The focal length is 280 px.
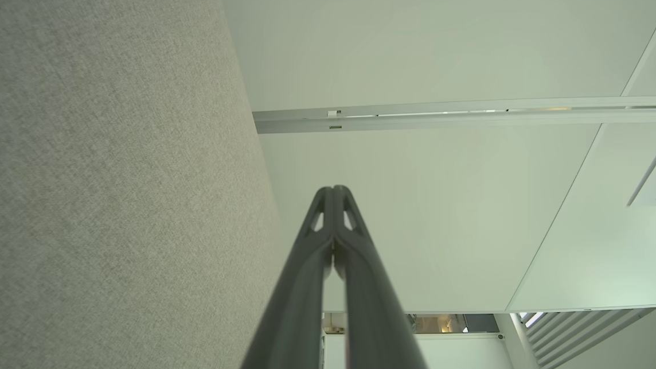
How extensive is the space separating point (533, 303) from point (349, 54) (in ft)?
3.94

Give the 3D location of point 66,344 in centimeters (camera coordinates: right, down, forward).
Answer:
(-14.4, 8.9, 14.3)

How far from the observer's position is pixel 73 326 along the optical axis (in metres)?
0.15

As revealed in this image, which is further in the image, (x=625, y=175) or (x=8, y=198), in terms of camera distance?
(x=625, y=175)

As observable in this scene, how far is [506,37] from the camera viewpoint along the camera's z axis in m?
0.58

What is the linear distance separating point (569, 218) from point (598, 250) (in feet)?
0.71

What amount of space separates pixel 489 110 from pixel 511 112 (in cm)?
4.9

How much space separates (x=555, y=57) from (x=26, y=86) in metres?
0.83

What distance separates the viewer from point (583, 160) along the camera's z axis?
2.426 ft

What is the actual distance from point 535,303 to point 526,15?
108.6 cm

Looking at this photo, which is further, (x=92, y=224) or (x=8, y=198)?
(x=92, y=224)

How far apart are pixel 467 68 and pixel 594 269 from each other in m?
0.92

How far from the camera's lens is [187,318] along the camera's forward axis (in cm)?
24.6

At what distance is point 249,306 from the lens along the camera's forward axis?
391 millimetres

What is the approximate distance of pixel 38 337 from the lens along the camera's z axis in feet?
0.42

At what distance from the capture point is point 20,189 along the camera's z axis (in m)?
0.12

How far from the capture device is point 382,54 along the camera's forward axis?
25.08 inches

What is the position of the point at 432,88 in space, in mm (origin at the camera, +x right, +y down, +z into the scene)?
(249, -229, 665)

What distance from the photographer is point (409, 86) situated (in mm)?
671

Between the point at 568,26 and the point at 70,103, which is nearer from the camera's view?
the point at 70,103

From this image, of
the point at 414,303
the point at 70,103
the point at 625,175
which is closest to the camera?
the point at 70,103

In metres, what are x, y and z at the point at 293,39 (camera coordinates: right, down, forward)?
(-0.080, -0.336, 0.635)

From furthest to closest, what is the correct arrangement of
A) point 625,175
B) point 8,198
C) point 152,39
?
point 625,175, point 152,39, point 8,198
